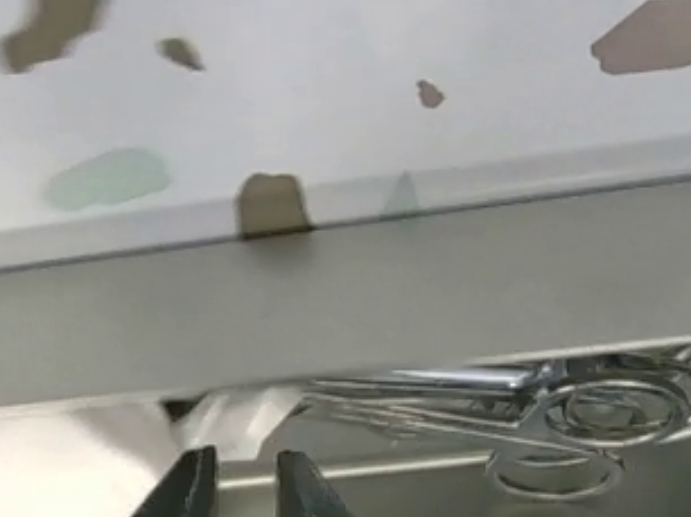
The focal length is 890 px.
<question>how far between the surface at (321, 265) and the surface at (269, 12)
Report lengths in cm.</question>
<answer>about 4.1 cm</answer>
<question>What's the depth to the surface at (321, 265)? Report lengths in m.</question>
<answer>about 0.141 m</answer>
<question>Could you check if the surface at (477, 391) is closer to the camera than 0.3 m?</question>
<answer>yep</answer>
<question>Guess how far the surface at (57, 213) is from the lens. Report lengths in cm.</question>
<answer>about 13.9 cm</answer>
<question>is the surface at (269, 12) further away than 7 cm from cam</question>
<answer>yep</answer>
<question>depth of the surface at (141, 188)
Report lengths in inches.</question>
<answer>about 5.4 in</answer>
